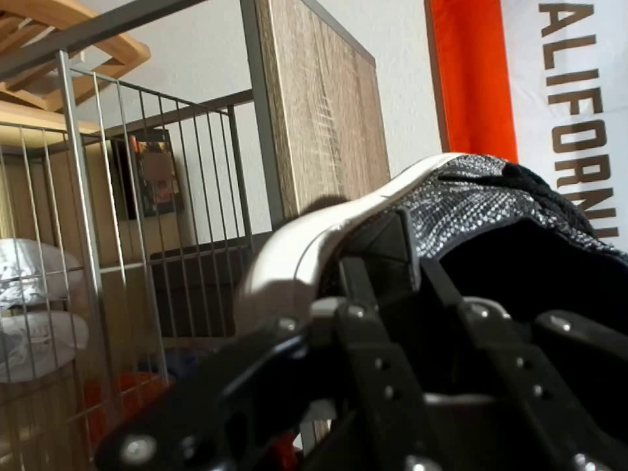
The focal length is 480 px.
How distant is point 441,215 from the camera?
17.7 centimetres

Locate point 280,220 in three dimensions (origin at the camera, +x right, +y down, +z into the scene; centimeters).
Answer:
(-2.5, -1.1, 35.0)

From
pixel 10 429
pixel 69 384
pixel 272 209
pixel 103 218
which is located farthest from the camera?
pixel 103 218

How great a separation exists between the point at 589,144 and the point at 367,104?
1.589 ft

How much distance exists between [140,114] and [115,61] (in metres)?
0.165

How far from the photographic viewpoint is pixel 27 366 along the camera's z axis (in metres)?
0.717

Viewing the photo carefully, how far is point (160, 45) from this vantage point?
1197 millimetres

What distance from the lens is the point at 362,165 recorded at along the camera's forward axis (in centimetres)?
50.7

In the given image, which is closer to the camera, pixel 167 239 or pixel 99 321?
pixel 99 321

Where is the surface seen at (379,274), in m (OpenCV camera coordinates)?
(0.021, 0.013, 0.158)

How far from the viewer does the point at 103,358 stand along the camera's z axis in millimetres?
441

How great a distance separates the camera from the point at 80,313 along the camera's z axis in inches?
34.15

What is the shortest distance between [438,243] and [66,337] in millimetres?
779

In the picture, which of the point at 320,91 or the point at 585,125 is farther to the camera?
the point at 585,125

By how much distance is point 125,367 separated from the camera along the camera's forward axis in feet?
3.273

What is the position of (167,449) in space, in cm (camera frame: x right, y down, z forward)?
(-2.5, 3.6, 8.1)

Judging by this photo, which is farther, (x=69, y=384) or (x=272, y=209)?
(x=69, y=384)

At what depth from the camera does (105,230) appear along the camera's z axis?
996 millimetres

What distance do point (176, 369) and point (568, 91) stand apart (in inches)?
34.68

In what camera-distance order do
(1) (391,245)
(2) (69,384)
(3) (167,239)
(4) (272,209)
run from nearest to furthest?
(1) (391,245) < (4) (272,209) < (2) (69,384) < (3) (167,239)

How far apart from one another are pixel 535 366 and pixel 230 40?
1159mm

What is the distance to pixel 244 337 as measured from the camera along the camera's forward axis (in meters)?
0.114
